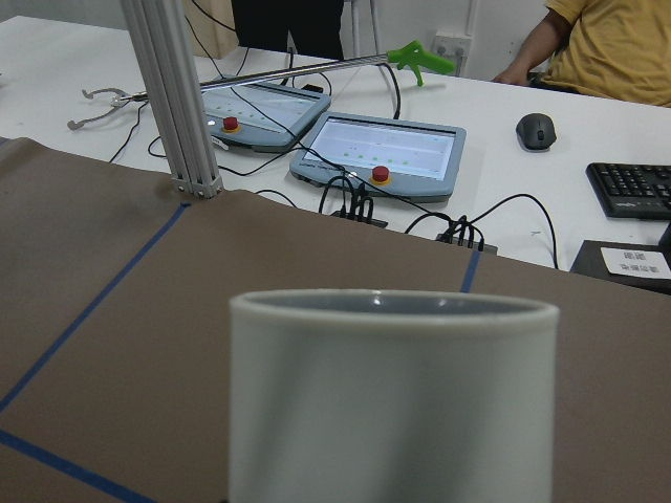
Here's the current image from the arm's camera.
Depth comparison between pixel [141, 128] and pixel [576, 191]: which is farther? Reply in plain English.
I think pixel [141, 128].
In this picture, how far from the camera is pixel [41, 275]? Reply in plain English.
The depth is 60.3 centimetres.
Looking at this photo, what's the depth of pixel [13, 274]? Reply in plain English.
Approximately 60.4 centimetres.
